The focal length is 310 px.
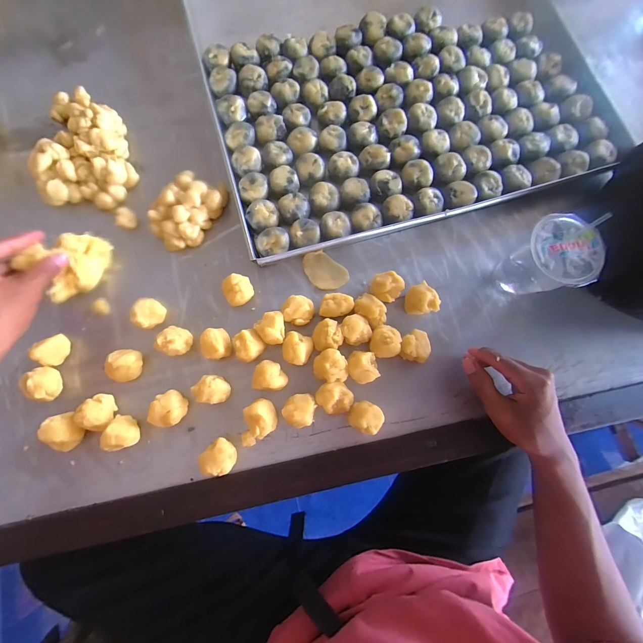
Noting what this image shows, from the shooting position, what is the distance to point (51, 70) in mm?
448

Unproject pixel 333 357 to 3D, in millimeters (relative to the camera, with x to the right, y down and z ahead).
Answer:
(13, 38, 327)

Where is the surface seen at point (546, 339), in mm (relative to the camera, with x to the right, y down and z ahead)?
(273, 22, 376)

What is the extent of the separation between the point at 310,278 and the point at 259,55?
12.54 inches

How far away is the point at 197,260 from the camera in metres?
0.38

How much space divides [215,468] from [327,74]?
51.1cm

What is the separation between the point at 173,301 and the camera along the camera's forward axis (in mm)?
370

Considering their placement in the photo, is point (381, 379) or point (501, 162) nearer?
point (381, 379)

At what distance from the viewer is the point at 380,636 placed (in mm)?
286

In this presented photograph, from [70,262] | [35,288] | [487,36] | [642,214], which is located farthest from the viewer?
[487,36]

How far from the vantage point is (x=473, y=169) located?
397 millimetres

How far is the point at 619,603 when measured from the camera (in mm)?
291

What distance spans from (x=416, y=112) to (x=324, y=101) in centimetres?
12.2

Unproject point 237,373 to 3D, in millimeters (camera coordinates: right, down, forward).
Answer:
(-98, 61, 359)

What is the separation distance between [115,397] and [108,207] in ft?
0.78

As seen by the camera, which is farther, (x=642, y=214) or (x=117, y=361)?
(x=642, y=214)

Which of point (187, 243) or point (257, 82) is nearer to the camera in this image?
point (187, 243)

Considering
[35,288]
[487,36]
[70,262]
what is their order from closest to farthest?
1. [35,288]
2. [70,262]
3. [487,36]

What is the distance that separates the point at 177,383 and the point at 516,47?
0.65m

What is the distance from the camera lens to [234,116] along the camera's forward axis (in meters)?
0.40

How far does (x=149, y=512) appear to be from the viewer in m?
0.32

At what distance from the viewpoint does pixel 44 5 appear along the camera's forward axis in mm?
462

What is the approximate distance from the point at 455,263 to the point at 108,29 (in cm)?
60.1
